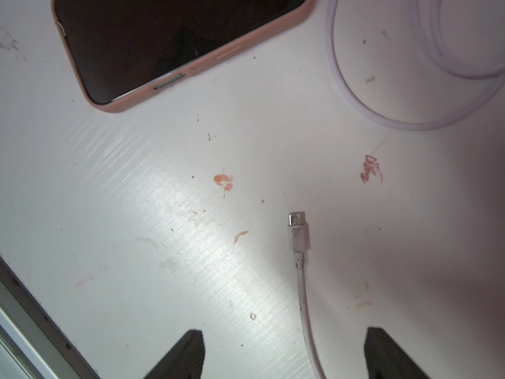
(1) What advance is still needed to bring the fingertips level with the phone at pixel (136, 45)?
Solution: 10.8 centimeters or so.
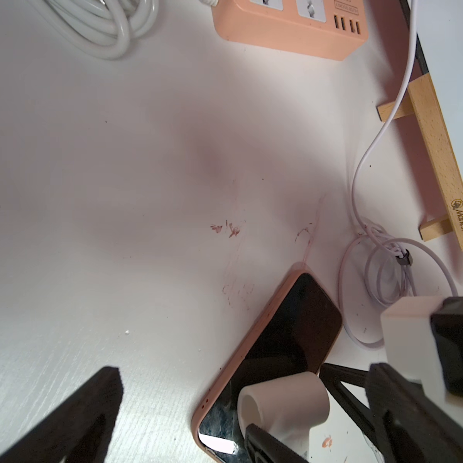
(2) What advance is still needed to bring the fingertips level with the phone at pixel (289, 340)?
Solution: 9.7 centimeters or so.
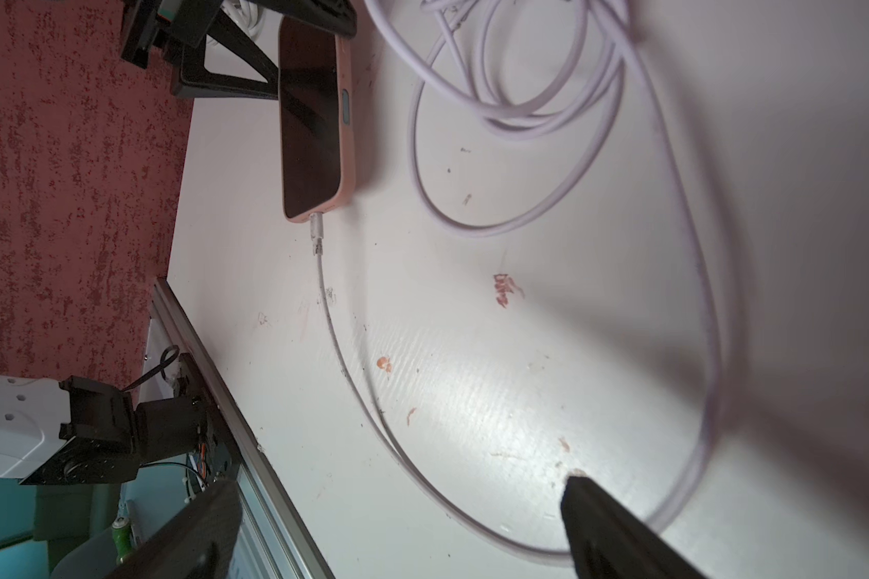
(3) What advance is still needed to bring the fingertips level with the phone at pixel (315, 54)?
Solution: 21.2 centimeters or so.
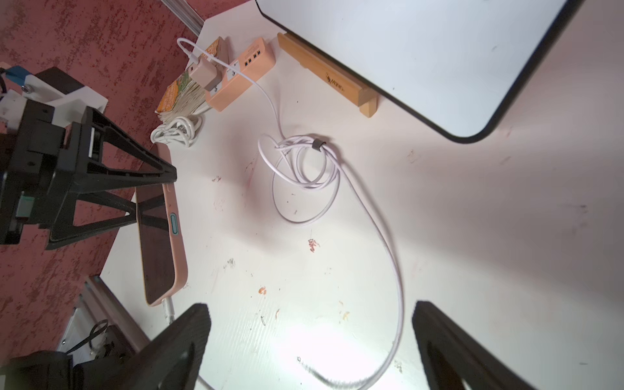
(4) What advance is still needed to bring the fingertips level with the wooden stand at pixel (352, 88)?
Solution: 19.8 centimeters or so.
